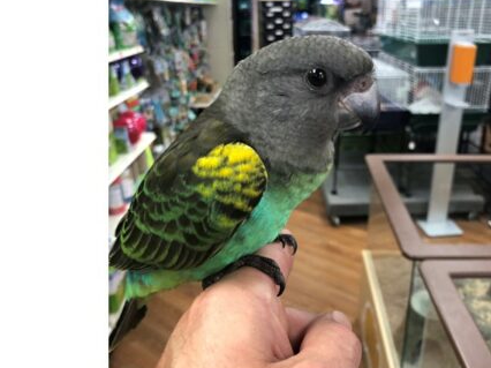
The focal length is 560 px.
### What depth does the camera see the metal pole stand at?
I'd say 332 centimeters.

### Roughly how long would you say the metal pole stand is?
About 122 centimeters, I think.

